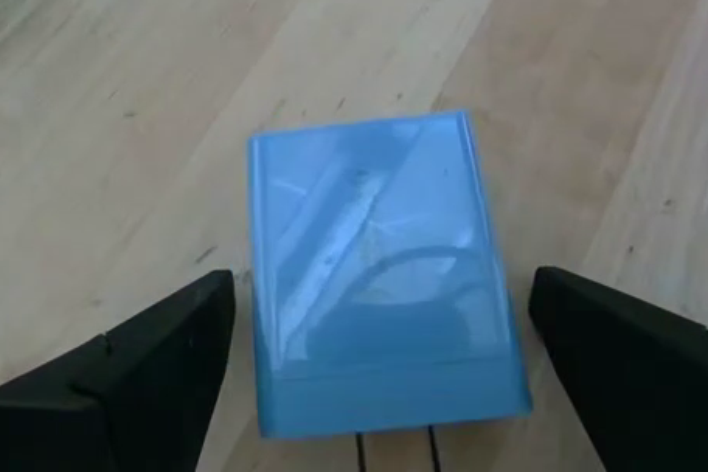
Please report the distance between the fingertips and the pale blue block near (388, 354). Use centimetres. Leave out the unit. 3.0
